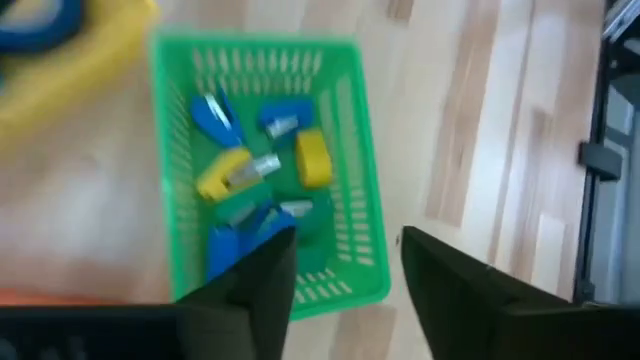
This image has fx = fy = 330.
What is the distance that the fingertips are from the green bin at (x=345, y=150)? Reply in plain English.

Right now, the green bin at (x=345, y=150) is 107 mm from the gripper tips.

